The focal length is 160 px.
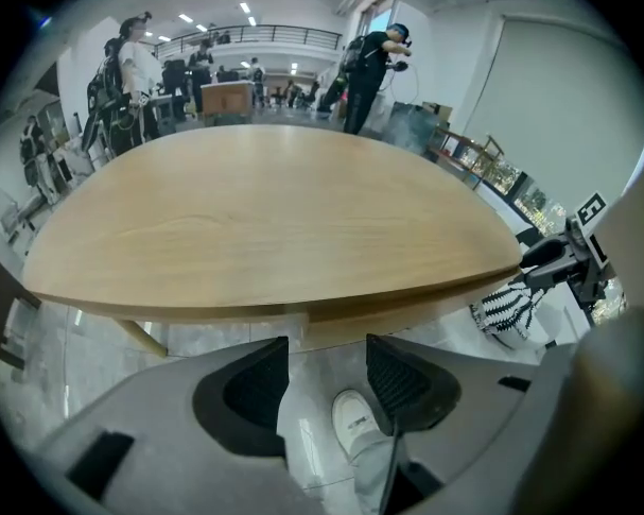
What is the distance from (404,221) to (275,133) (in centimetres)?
32.0

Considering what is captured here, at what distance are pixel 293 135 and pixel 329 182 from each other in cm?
23.0

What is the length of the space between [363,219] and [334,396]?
0.475 metres

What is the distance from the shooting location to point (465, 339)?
510mm

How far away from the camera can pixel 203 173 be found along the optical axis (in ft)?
0.419

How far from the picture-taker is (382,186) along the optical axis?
16.1 centimetres

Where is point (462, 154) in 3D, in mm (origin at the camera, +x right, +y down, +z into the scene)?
(1733, -1294, 1407)

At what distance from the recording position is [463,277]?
9.3 centimetres

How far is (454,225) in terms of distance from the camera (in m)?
0.140

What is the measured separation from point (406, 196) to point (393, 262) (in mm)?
109

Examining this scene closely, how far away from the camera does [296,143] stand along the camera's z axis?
228mm

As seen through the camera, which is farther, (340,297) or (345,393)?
(345,393)

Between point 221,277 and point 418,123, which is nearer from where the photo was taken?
point 221,277

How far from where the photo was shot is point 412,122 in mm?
1212

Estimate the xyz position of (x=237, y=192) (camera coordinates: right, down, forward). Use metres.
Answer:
(-0.065, -0.049, 0.110)

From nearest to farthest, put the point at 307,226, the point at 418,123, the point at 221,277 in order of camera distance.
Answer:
the point at 221,277 < the point at 307,226 < the point at 418,123

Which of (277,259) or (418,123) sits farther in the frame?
(418,123)

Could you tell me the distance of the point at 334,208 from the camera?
0.373ft

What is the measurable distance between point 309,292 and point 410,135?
2005mm

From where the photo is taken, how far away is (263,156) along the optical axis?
0.168 metres

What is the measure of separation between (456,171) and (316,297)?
2115mm

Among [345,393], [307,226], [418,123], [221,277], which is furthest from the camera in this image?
[418,123]

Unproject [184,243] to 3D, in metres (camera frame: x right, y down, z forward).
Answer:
(-0.076, -0.008, 0.074)
